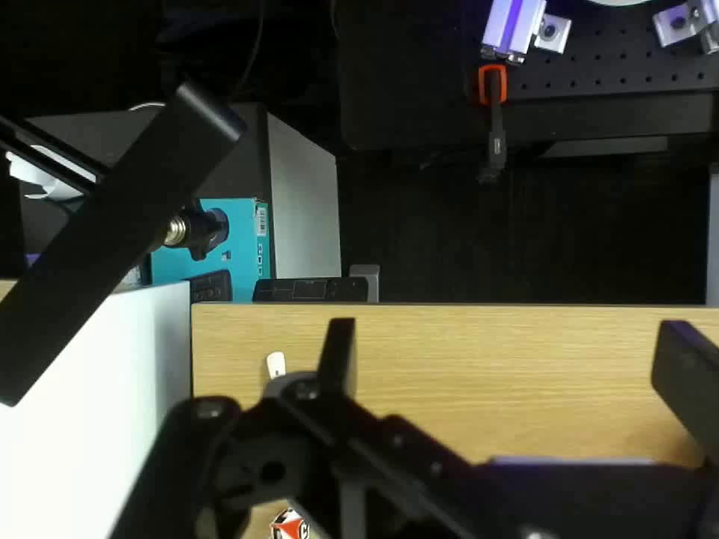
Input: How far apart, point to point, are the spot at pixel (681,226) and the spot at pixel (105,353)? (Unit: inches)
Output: Estimated: 51.5 inches.
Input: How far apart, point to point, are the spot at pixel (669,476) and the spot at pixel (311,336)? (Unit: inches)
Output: Estimated: 20.7 inches.
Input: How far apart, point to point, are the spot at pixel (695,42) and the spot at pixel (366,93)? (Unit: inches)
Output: Estimated: 13.7 inches.
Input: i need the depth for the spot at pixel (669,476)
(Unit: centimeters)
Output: Approximately 8.9 centimeters.
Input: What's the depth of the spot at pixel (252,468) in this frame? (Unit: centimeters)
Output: The spot at pixel (252,468) sits about 11.4 centimeters away.
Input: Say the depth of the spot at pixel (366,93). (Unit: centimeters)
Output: About 60.2 centimeters.
